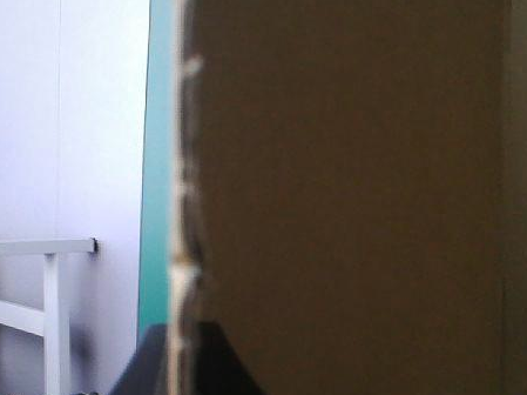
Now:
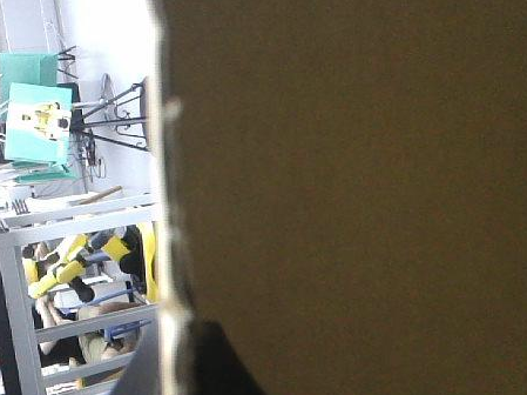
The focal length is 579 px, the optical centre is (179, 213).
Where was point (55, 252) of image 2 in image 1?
out of view
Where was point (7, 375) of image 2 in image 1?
out of view
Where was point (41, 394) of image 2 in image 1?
out of view
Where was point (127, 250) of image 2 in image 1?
out of view
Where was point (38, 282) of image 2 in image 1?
out of view
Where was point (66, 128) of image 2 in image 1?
out of view
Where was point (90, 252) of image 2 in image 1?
out of view
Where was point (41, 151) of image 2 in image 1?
out of view
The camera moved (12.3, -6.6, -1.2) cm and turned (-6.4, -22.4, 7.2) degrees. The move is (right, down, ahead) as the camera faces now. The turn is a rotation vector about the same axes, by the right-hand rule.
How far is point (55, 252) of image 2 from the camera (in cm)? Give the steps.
In image 1: out of view, so can't triangulate
Estimated depth ≈ 356.3 cm
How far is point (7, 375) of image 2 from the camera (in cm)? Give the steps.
In image 1: out of view, so can't triangulate
Estimated depth ≈ 182.1 cm
